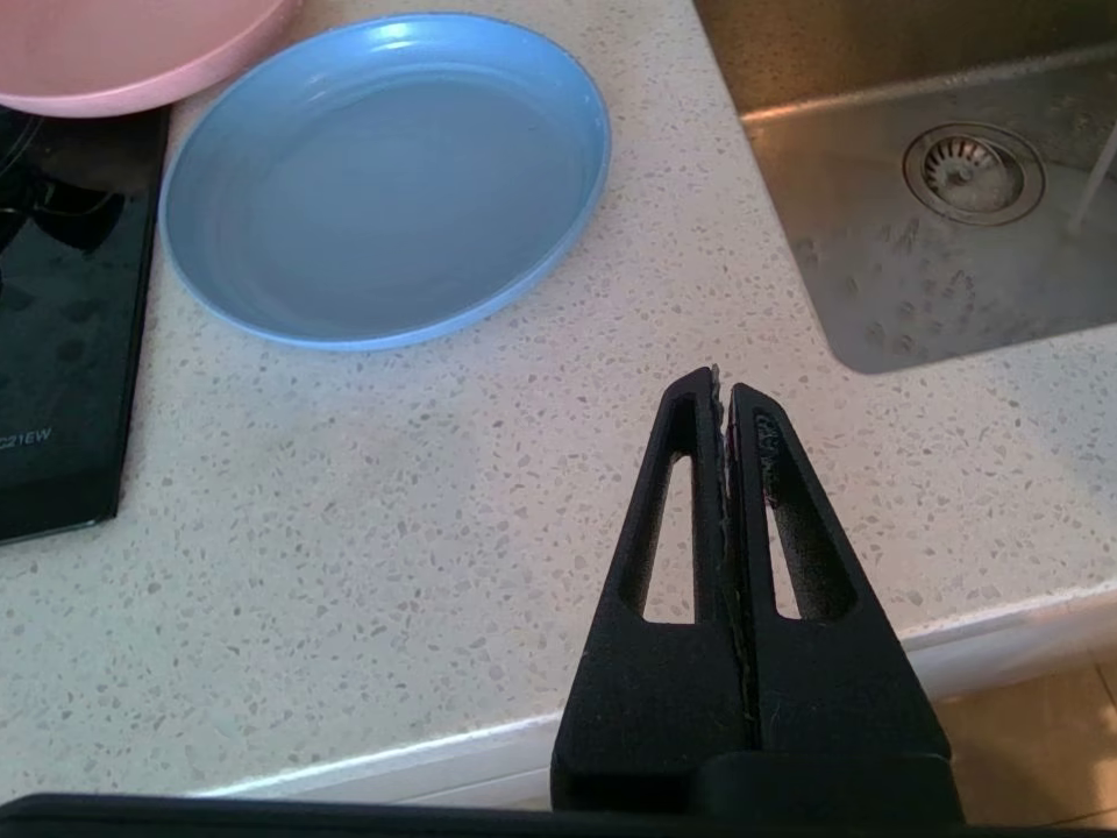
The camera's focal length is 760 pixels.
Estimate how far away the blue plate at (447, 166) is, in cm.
34.1
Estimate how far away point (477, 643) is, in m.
0.26
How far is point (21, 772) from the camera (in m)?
0.25
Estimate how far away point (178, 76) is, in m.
0.38
